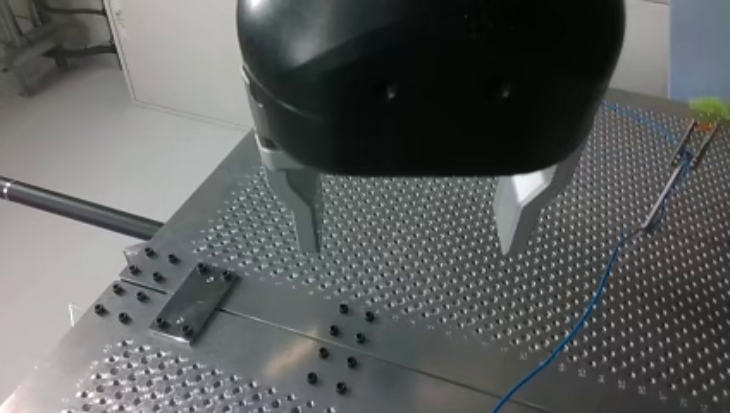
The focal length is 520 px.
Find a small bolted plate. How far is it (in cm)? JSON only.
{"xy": [178, 322], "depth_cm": 54.5}
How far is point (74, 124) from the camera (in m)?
2.003
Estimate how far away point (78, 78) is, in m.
2.248
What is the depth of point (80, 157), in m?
1.862
